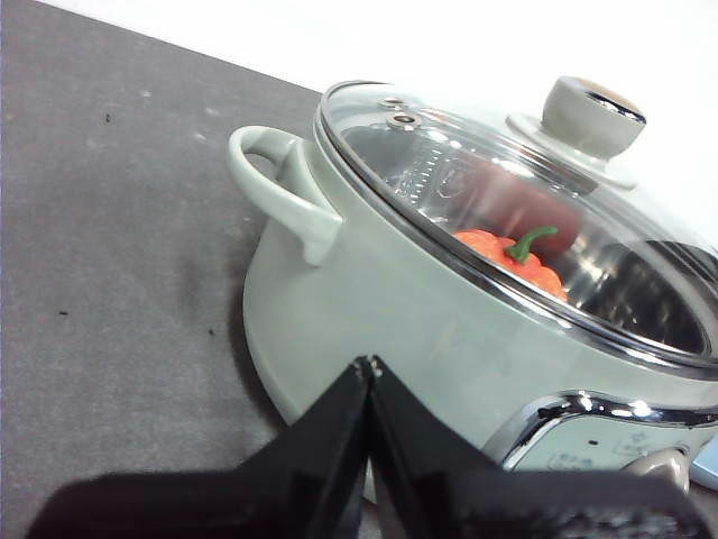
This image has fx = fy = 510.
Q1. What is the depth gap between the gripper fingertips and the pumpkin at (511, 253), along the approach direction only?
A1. 0.154 meters.

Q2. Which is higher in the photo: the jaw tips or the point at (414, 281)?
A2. The point at (414, 281).

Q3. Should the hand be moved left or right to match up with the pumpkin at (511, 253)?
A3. Right.

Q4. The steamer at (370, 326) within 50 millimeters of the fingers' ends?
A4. No.

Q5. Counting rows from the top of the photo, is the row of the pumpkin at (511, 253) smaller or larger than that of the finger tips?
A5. Smaller.

